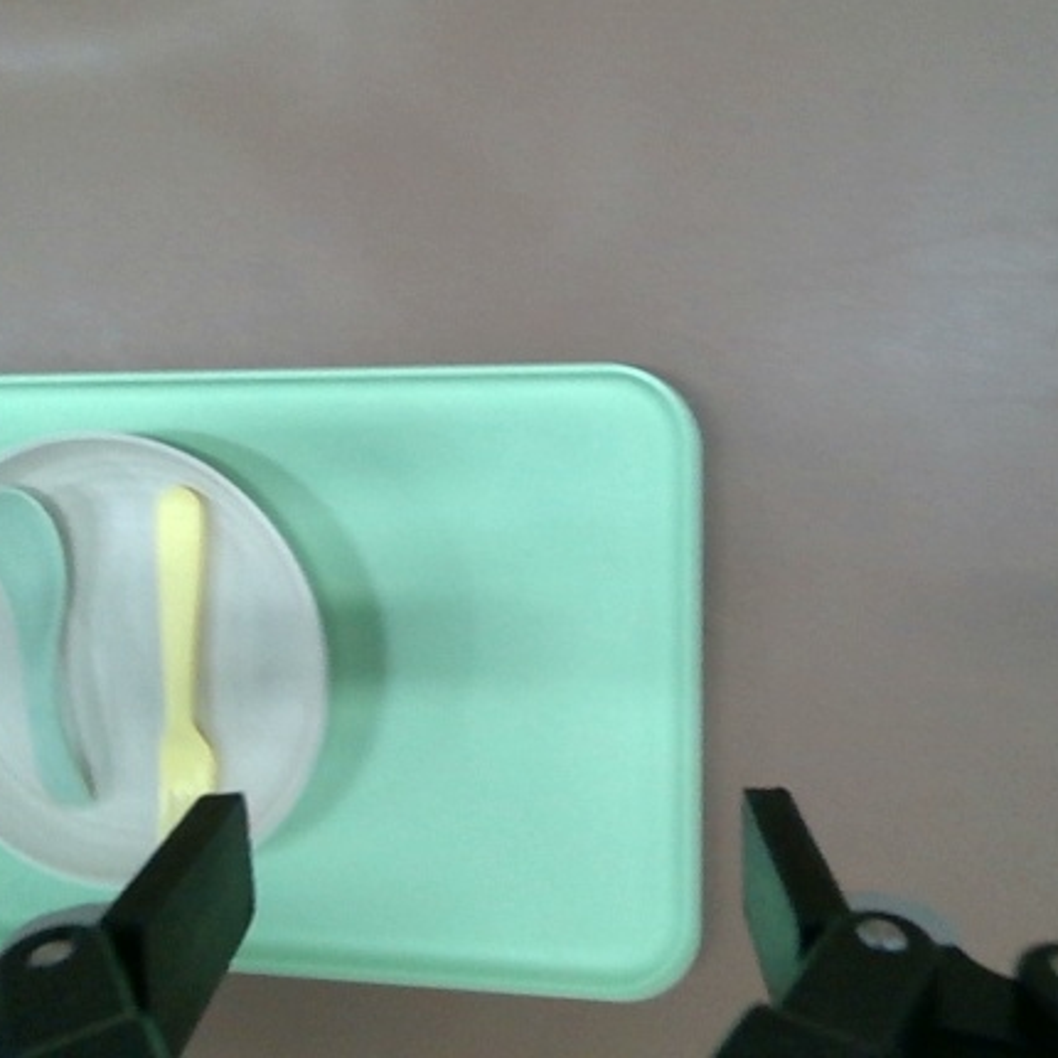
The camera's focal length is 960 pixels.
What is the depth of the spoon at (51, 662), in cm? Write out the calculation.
Real size ≈ 14.5 cm
Opposite edges: (8, 489), (86, 801)
Apparent size = √((86 - 8)² + (801 - 489)²) = 322 px
Depth = focal length × real size / apparent size = 960 × 14.5 / 322 = 43.2 cm
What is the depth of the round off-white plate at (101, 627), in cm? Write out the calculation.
Real size ≈ 17.1 cm
Opposite edges: (43, 443), (159, 811)
Apparent size = √((159 - 43)² + (811 - 443)²) = 386 px
Depth = focal length × real size / apparent size = 960 × 17.1 / 386 = 42.5 cm
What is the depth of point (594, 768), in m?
0.396
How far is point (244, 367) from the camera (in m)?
0.406
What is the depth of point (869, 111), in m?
0.362
